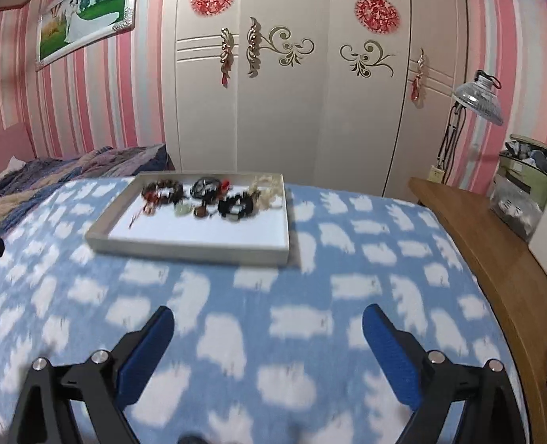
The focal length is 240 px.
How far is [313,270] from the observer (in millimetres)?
334

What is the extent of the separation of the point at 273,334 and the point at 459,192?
80.4 centimetres

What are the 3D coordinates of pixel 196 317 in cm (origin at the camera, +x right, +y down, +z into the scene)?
(-9.0, 11.0, 25.9)

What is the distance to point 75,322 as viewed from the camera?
21.7 centimetres

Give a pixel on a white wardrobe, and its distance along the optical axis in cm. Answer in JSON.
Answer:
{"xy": [286, 115], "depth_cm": 108.3}

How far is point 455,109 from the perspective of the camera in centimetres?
76.5

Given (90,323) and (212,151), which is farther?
(212,151)

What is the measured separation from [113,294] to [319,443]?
0.990ft

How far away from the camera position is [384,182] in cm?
121.5

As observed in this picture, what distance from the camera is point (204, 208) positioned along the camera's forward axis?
42.9cm

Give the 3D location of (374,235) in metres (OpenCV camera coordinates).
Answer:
(0.180, 0.022, 0.406)

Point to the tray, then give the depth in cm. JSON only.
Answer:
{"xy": [186, 251], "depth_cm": 31.8}

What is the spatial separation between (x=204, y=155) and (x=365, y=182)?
33.77 inches

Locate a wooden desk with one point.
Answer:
(483, 253)

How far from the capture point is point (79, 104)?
4.914ft

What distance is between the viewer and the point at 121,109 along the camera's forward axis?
1.58 meters

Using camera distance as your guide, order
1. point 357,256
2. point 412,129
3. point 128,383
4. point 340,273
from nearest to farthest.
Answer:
point 128,383 < point 340,273 < point 357,256 < point 412,129

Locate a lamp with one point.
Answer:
[478, 95]

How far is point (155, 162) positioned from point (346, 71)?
1.05 metres

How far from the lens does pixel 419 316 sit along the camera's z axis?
0.27m

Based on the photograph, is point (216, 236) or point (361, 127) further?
point (361, 127)
